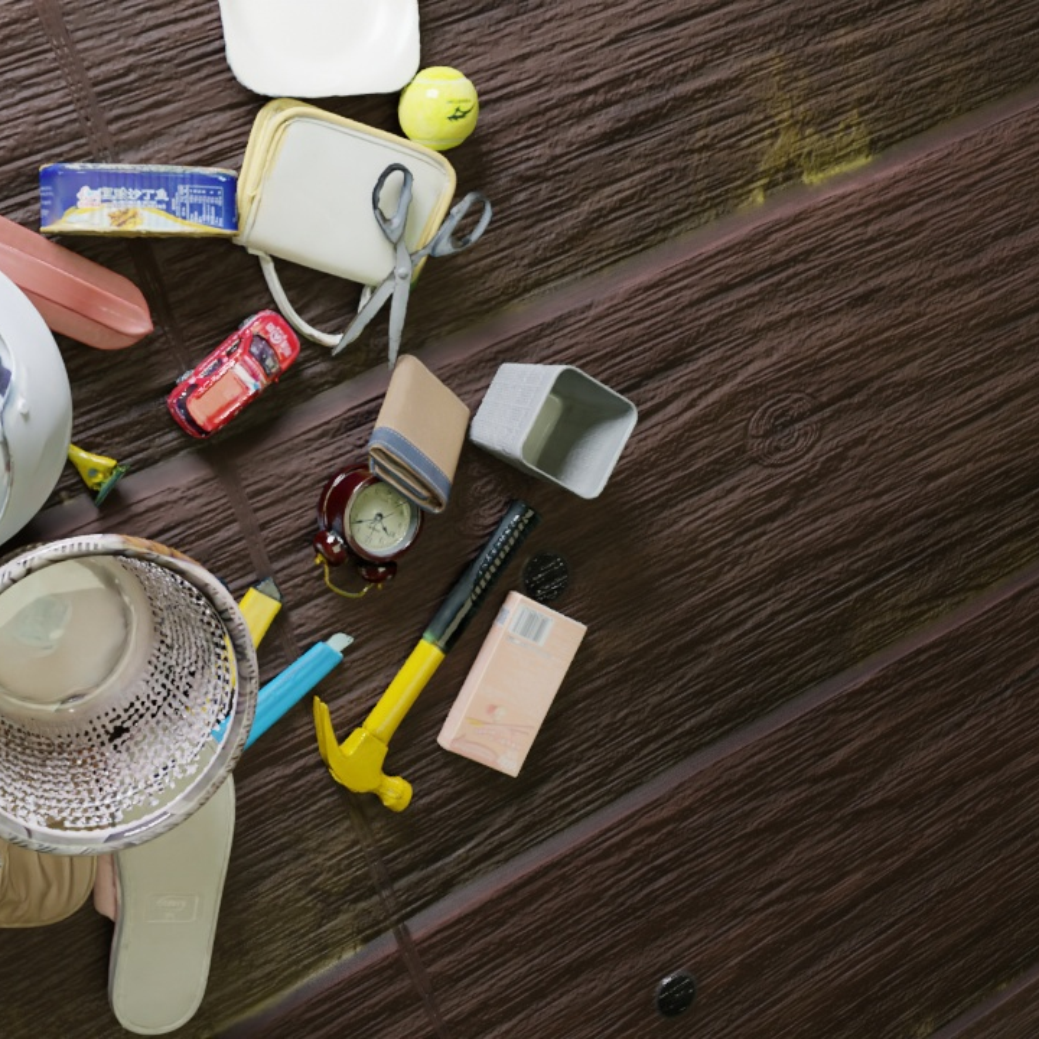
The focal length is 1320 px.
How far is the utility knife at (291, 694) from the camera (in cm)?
114.3
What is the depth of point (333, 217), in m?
1.04
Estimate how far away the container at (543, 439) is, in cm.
113.8
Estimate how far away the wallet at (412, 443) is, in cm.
110.9
